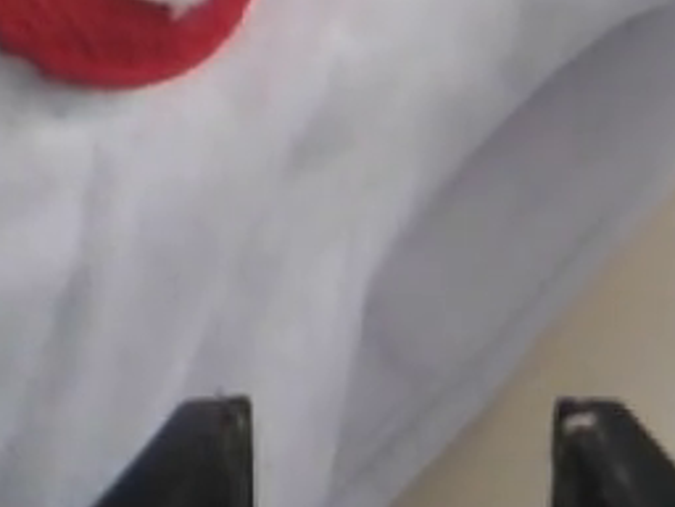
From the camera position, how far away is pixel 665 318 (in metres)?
0.27

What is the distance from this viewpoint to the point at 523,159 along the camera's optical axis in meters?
0.23

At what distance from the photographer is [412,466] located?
0.23 meters

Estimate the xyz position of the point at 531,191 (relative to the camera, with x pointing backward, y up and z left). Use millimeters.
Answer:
(-237, 11, -36)

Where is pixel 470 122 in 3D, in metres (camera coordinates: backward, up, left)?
(-0.203, 0.021, -0.021)

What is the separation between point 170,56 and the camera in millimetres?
143

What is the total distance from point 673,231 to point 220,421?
174 mm

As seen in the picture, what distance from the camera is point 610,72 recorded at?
24.5cm

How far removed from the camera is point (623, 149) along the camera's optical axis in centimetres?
25.1

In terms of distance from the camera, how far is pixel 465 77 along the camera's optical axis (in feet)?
0.64

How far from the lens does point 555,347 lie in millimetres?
251

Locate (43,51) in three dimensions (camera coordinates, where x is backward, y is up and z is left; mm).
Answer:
(-133, 21, 30)

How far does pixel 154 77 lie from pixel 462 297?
0.10 meters

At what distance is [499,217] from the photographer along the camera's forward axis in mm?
232
